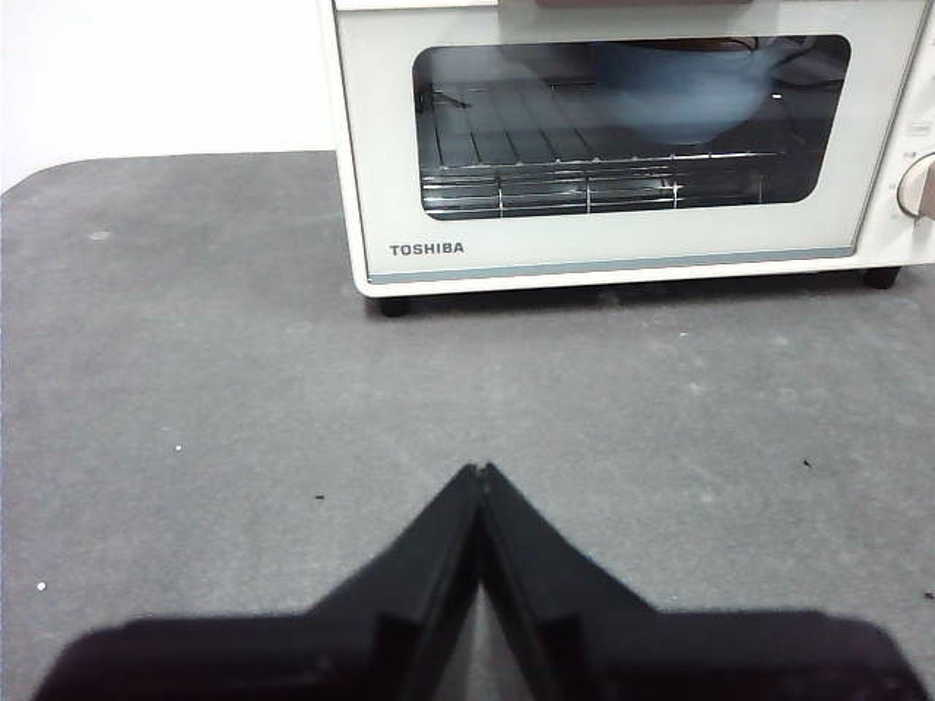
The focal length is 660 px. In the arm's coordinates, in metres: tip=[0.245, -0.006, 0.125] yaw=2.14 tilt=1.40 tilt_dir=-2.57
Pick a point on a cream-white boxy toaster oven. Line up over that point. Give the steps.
Cream-white boxy toaster oven: at (807, 120)
Going straight down, the gripper lands: below the image
Gap right in the image ≈ 0.169 m
Gap up in the image ≈ 0.264 m
Image right, in the arm's axes = (cos(yaw), sin(yaw)) = (cos(2.14), sin(2.14)) = (-0.539, 0.842)
Image up, in the arm's axes = (-sin(yaw), cos(yaw)) = (-0.842, -0.539)
Move = gap right × image right + gap up × image up = 0.169 × (-0.539, 0.842) + 0.264 × (-0.842, -0.539) = (-0.313, 0.000) m
New position = tip + move = (0.245, -0.006) + (-0.313, 0.000) = (-0.068, -0.006) m
Length of the move = √((-0.313)² + 0.000²) = 0.313 m
Lined up to begin with (within 0.02 m)? 0.313 ≥ 0.02, so no
